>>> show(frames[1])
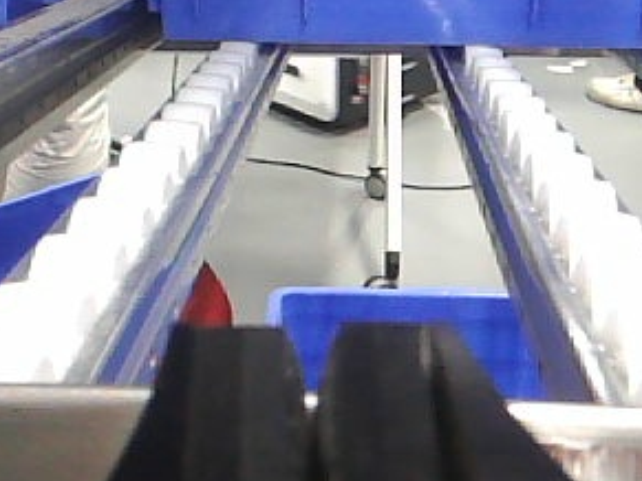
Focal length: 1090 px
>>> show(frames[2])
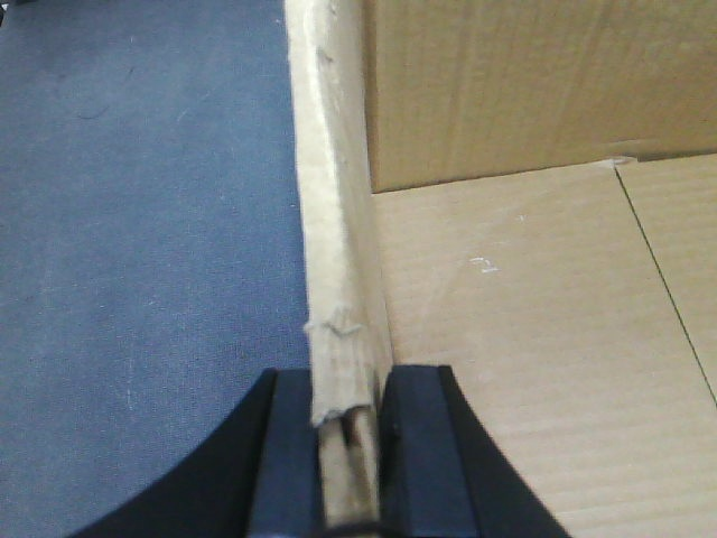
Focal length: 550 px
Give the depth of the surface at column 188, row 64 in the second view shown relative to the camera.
Close to 63 cm.
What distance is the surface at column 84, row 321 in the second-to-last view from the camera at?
Maybe 30 cm.
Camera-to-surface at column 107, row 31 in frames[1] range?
Estimated at 68 cm.
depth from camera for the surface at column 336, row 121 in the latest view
Maybe 11 cm.
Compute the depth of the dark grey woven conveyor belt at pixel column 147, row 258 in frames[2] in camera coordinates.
That's 50 cm.
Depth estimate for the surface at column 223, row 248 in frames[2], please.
I'd estimate 48 cm.
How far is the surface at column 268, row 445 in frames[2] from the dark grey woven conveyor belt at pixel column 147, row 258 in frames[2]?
Somewhere around 45 cm.
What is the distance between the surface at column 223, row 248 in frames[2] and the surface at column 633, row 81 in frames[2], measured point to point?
Estimated: 34 cm.
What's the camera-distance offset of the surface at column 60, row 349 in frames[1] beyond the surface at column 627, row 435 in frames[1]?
Depth difference is 11 cm.
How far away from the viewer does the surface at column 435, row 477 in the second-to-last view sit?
Estimated at 9 cm.
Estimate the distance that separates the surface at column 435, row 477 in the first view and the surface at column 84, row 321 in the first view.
About 22 cm apart.
